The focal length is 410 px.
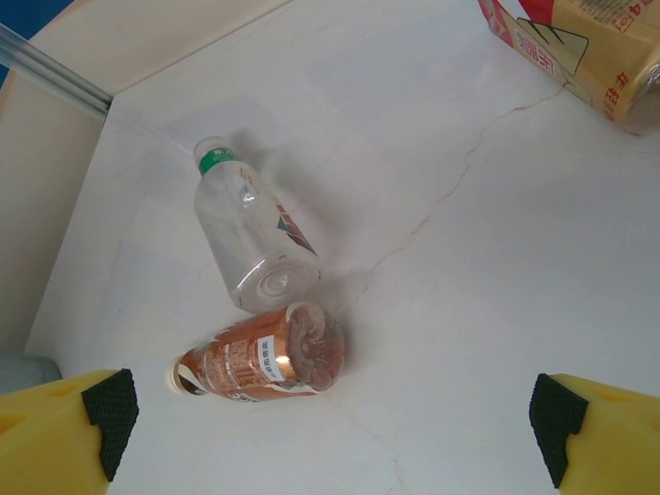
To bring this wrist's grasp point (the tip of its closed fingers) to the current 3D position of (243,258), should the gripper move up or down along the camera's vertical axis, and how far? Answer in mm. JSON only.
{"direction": "up", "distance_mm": 26}

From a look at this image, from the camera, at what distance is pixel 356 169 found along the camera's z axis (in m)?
0.33

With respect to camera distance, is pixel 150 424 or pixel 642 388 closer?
pixel 642 388

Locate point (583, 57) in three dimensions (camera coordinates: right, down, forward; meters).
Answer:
(0.130, -0.097, 0.204)

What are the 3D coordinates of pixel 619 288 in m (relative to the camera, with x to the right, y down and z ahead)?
(0.149, 0.021, 0.205)

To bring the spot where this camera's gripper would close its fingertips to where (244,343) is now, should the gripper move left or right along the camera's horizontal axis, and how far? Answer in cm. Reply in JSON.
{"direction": "left", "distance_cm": 5.3}

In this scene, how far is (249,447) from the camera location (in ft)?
0.99

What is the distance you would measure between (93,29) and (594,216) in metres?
0.70

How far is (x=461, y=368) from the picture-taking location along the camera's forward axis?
23.6cm

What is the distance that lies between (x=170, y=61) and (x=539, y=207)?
0.62m

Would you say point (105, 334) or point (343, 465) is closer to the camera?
point (343, 465)

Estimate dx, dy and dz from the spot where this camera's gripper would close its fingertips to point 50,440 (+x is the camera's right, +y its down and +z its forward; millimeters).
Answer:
(-48, -1, -26)

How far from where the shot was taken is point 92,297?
51.5 cm

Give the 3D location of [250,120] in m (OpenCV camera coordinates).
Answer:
(-0.086, -0.141, 0.446)

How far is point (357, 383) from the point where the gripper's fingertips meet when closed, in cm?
18.6

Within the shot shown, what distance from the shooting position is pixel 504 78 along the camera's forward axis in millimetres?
284

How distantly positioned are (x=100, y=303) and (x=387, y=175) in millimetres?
396

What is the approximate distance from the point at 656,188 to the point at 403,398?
18.1cm

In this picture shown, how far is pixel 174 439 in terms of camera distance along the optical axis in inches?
13.76

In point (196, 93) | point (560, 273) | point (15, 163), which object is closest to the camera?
point (560, 273)

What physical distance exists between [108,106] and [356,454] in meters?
0.78

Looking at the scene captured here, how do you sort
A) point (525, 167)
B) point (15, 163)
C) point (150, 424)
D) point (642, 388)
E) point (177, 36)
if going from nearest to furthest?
point (642, 388) < point (525, 167) < point (150, 424) < point (177, 36) < point (15, 163)

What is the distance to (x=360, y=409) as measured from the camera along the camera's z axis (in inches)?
10.34

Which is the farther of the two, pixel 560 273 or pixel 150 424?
pixel 150 424

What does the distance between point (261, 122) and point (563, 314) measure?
33.9cm

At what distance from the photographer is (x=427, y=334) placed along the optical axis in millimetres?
254

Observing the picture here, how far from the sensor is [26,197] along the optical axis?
0.66m
